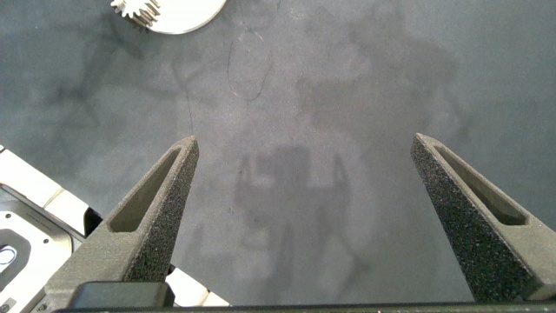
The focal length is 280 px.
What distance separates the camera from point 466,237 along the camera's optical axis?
88mm

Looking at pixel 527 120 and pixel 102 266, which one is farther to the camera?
pixel 527 120

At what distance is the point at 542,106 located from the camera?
1.006ft

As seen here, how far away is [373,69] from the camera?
1.026 ft

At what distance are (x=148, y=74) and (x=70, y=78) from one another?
9.3 centimetres

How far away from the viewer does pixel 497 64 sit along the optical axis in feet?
1.005

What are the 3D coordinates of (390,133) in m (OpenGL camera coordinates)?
(0.122, 0.026, -0.316)

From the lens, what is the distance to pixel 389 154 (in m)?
0.317

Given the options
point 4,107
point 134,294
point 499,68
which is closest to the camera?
point 134,294

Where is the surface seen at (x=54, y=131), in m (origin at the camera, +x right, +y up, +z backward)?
(-0.270, 0.030, -0.332)

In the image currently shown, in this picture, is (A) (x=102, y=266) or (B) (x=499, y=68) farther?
(B) (x=499, y=68)

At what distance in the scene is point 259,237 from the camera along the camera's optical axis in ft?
1.080

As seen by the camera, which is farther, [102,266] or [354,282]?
[354,282]

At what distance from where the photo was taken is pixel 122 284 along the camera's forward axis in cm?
6.3

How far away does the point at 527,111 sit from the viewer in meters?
0.308

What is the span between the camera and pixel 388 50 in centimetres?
31.1

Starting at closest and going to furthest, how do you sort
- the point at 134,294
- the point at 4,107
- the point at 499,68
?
the point at 134,294 → the point at 499,68 → the point at 4,107

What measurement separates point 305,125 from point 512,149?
0.232 metres

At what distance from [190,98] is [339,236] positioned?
23.3cm

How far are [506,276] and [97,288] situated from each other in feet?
0.325

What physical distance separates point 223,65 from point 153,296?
0.962 ft

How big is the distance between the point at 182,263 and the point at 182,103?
188mm

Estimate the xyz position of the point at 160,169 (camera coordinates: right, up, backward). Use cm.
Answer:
(-4.5, -0.5, -10.3)
